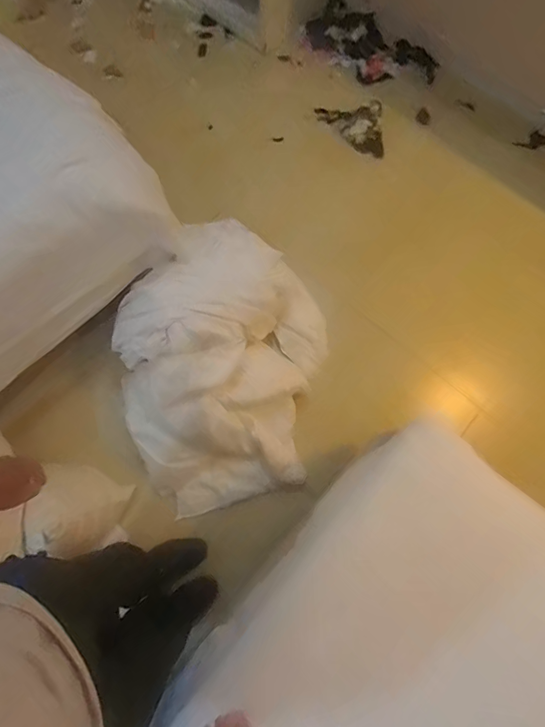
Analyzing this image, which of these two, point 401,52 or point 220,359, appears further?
point 401,52

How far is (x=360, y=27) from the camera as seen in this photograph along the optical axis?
5.163 ft

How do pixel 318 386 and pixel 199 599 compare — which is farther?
pixel 318 386

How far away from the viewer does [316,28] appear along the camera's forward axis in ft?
5.16

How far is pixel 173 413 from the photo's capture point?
1.16m

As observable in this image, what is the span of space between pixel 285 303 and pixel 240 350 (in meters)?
0.24

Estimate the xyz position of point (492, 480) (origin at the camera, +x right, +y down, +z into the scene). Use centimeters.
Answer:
(38.0, 20.2, 67.3)

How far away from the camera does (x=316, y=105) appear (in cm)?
156.3

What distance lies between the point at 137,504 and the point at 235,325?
2.054 feet

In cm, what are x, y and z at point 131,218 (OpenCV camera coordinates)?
(-38.0, -39.1, 105.0)

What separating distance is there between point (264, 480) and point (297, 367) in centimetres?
38.2

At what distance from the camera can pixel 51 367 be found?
1176mm

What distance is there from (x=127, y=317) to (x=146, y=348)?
0.14m

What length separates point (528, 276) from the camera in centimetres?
123.8

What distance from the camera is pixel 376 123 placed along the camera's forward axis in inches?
58.92

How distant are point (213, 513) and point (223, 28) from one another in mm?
1883

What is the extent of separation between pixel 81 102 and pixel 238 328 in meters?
0.61

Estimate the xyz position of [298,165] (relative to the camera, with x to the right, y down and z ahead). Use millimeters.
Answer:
(106, -801, 1573)

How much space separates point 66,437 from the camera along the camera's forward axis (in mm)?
1150

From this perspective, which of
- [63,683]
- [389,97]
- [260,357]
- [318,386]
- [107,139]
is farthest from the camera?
[389,97]

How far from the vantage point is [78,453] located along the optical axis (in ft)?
3.77

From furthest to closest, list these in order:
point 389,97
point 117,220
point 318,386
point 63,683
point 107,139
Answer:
point 389,97 > point 318,386 > point 117,220 > point 107,139 > point 63,683

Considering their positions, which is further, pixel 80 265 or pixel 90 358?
pixel 90 358
